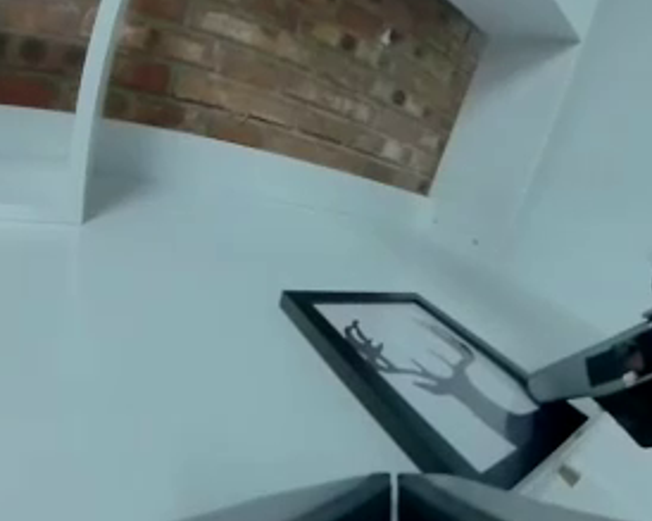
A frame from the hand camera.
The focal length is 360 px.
I want to know how far the point at x=565, y=153 is from the camera. Tell me briefly.
Answer: Approximately 59.0 cm.
Please report the distance between the lens and the point at x=643, y=67. Tell me briefly.
Answer: 46.7 cm from the camera.
Distance from camera to the point at x=558, y=272 minus distance to the point at x=422, y=272: what is it? Tell me briefly.
Answer: It's 10.4 cm deeper.
